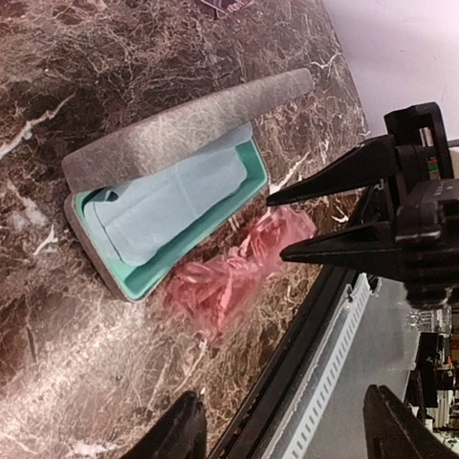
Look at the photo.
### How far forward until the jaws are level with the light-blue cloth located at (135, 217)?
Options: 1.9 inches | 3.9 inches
3.9 inches

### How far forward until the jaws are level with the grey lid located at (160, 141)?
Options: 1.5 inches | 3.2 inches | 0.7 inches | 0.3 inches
1.5 inches

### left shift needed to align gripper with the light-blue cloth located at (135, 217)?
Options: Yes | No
Yes

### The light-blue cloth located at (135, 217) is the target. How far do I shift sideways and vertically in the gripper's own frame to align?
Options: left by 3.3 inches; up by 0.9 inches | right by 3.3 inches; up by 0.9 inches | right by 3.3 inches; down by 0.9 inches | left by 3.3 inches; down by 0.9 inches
left by 3.3 inches; up by 0.9 inches

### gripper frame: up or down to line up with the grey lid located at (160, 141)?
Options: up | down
up

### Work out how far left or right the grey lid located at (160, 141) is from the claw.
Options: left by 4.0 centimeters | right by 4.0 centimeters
left by 4.0 centimeters

